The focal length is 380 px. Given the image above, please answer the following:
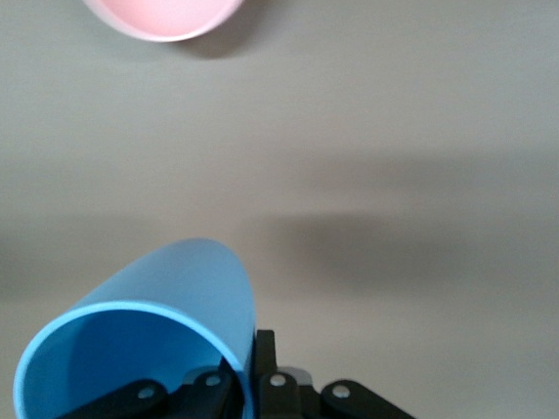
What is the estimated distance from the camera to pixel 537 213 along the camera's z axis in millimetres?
346

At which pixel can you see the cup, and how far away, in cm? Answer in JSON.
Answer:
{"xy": [151, 355], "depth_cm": 18.4}

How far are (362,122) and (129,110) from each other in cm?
20.6

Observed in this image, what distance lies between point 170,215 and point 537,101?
0.341 m

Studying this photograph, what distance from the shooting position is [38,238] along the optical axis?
1.245 ft

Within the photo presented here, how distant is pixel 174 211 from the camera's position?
0.364m

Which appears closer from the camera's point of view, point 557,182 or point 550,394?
point 557,182

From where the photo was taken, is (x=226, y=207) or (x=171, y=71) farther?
(x=226, y=207)

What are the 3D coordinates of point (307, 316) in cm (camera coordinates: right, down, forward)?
(2.9, 11.2, 39.1)

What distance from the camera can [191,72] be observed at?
326 mm

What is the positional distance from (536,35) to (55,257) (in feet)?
1.585

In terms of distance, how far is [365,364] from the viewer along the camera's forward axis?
1.329 ft

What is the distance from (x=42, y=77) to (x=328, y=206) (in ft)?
0.920

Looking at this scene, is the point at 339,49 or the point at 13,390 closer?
the point at 339,49

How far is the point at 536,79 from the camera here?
12.32 inches

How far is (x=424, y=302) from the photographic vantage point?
1.243 ft

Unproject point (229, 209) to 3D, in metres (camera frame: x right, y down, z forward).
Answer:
(-0.048, 0.000, 0.360)

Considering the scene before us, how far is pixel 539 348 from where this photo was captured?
388 mm
